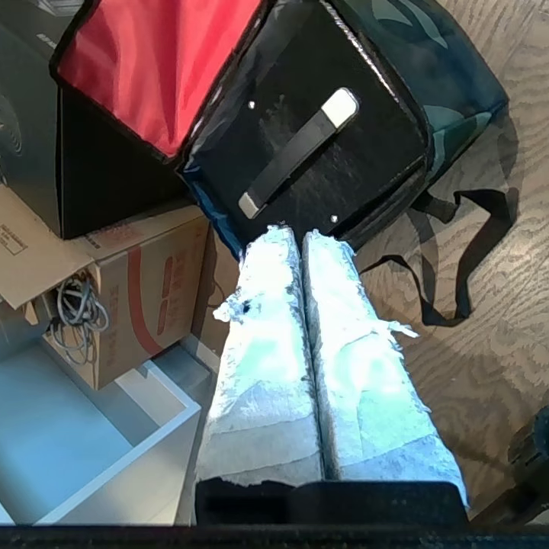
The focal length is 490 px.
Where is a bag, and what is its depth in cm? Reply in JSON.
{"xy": [309, 104], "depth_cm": 46.5}
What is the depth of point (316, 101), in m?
0.46
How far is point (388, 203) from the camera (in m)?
0.45
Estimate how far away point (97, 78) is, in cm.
55.0
